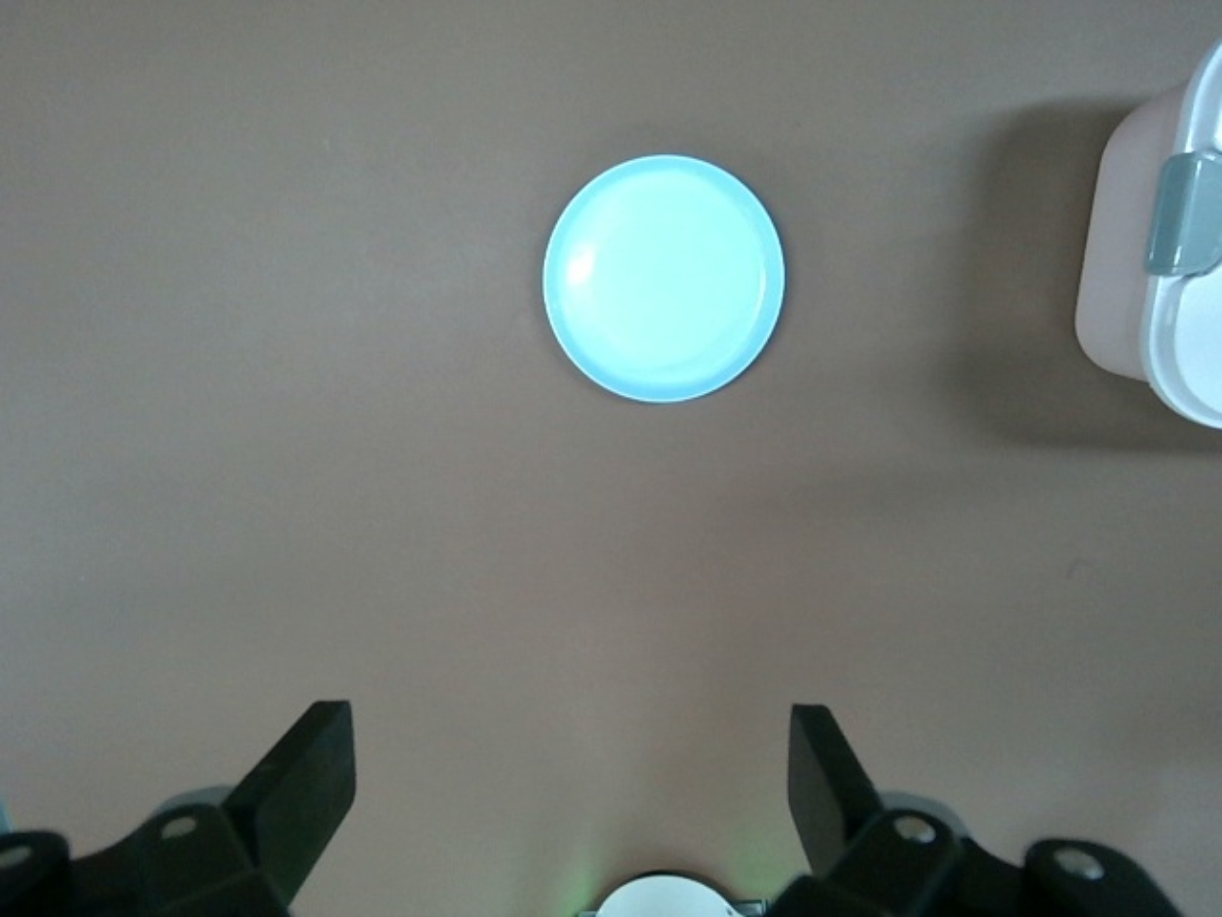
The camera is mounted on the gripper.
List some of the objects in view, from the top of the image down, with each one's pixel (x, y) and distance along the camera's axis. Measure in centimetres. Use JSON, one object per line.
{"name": "light blue plate", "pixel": [663, 276], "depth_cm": 58.1}
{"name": "white plastic container", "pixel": [1150, 304], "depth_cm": 42.5}

